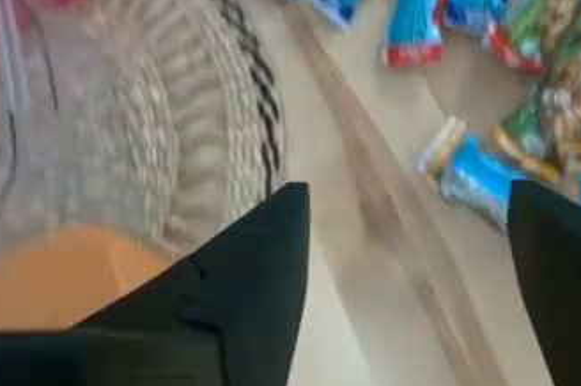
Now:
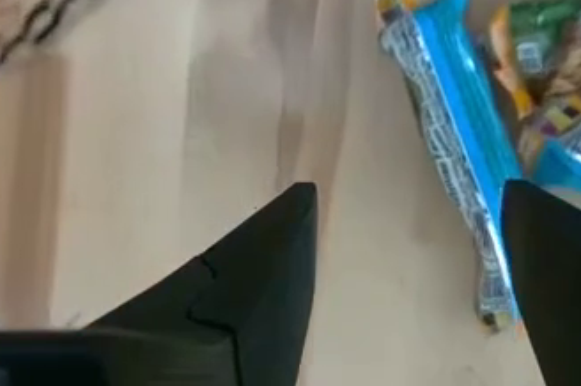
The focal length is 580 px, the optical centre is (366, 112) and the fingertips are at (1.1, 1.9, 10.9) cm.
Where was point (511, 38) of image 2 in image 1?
[514, 141]
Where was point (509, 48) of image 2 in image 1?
[518, 147]
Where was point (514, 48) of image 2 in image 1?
[521, 145]
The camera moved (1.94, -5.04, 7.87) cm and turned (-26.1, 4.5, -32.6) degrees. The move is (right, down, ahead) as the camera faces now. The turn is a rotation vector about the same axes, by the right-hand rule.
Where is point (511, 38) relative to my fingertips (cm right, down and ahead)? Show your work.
In image 1: (514, 141)
Lens distortion: small
Corrected for the turn = (514, 141) rotated by (26.1, -4.5, 32.6) degrees = (510, -51)
Parallax in y = -51 - 38 = -89 px
Pixels from centre = -51 - 112 = -163 px
Depth = (focal length * move down - pixels from centre * move ahead) / parallax = (580 * (-5.04) - (-163) * 7.87) / (-89) = (-2923.2 - (-1282.81)) / (-89) = -1640.39 / (-89) = 18.4 cm
Right of the camera = (x - centre x) * depth / focal length = (511 - 366) * 18.4 / 580 = 4.6 cm
Down from the camera = (y - centre y) * depth / focal length = (38 - 112) * 18.4 / 580 = -2.3 cm
Offset = (right, down, depth) - fingertips = (4.6, -2.3, 18.4) - (1.1, 1.9, 10.9) = (3.5, -4.2, 7.5) cm
Would the fingertips close on that exact spot? no
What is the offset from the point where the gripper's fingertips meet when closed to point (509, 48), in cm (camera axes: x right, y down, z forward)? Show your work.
In image 1: (518, 147)
Lens distortion: small
Corrected for the turn = (518, 147) rotated by (26.1, -4.5, 32.6) degrees = (509, -43)
Parallax in y = -43 - 48 = -91 px
Pixels from centre = -43 - 112 = -155 px
Depth = (focal length * move down - pixels from centre * move ahead) / parallax = (580 * (-5.04) - (-155) * 7.87) / (-91) = (-2923.2 - (-1219.85)) / (-91) = -1703.35 / (-91) = 18.7 cm
Right of the camera = (x - centre x) * depth / focal length = (509 - 366) * 18.7 / 580 = 4.6 cm
Down from the camera = (y - centre y) * depth / focal length = (48 - 112) * 18.7 / 580 = -2.1 cm
Offset = (right, down, depth) - fingertips = (4.6, -2.1, 18.7) - (1.1, 1.9, 10.9) = (3.5, -4.0, 7.8) cm
Would the fingertips close on that exact spot? no
